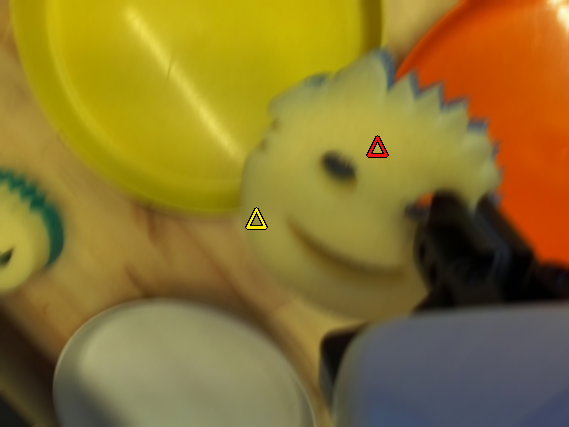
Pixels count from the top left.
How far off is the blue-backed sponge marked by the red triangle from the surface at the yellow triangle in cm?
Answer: 5.7 cm
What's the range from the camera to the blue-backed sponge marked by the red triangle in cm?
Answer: 13.9 cm
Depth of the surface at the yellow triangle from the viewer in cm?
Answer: 16.9 cm
